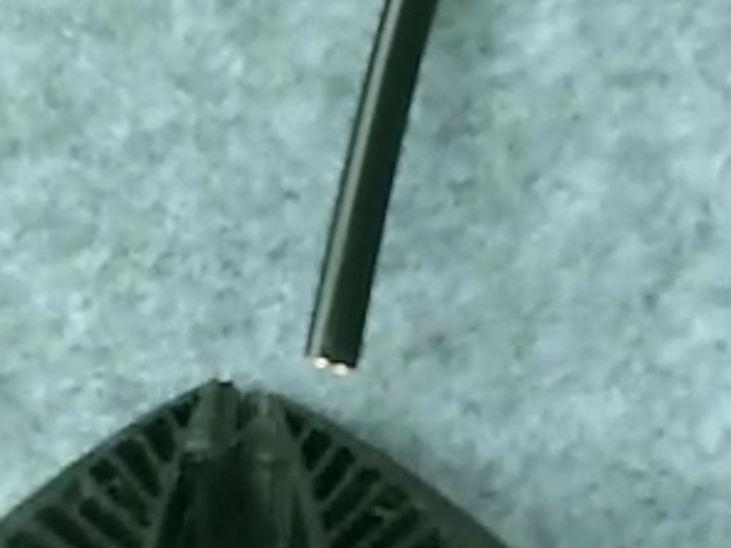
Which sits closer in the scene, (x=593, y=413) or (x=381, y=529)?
(x=381, y=529)

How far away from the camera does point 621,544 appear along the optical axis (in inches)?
5.06

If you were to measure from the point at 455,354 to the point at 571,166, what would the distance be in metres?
0.024

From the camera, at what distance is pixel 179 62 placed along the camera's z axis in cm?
12.0

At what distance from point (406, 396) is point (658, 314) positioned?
29mm

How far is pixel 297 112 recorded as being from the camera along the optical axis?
0.121m

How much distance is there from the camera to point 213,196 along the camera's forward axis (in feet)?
0.401

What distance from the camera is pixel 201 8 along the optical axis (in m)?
0.119

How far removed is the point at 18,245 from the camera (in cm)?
12.4

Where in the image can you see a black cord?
(408, 38)

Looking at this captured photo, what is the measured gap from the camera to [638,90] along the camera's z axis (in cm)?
12.0

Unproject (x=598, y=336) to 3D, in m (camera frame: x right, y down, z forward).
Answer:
(0.026, 0.007, 0.124)

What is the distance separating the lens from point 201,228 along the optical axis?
4.84 inches

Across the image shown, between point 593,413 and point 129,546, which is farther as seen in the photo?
point 593,413

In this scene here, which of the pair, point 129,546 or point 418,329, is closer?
point 129,546

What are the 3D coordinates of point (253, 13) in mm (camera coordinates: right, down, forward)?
(-12, -28, 119)

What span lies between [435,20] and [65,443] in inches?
2.48

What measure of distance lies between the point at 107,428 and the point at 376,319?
1.30 inches
